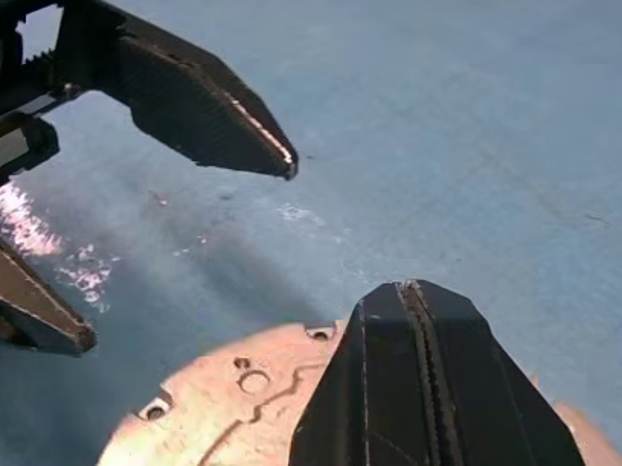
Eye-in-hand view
Q1. I want to know how far the surface at (x=328, y=54) is from the camera. (Unit: m) Digits only.
A1. 0.287

Q2. Tell me the depth offset from the surface at (x=23, y=105) to the surface at (x=282, y=8). (Unit: m) Digits only.
A2. 0.167

Q3. Find the depth of the surface at (x=121, y=213). (Unit: m) Digits only.
A3. 0.226

Q4. Please determine how far apart the surface at (x=413, y=162) and the surface at (x=121, y=213) are. (Unit: m) Digits only.
A4. 0.110

Q5. Find the depth of the surface at (x=413, y=162). (Unit: m) Digits only.
A5. 0.224

Q6. Tell me if the surface at (x=537, y=195) is nearer to the camera than 0.48 metres. Reply YES or NO.
A6. YES

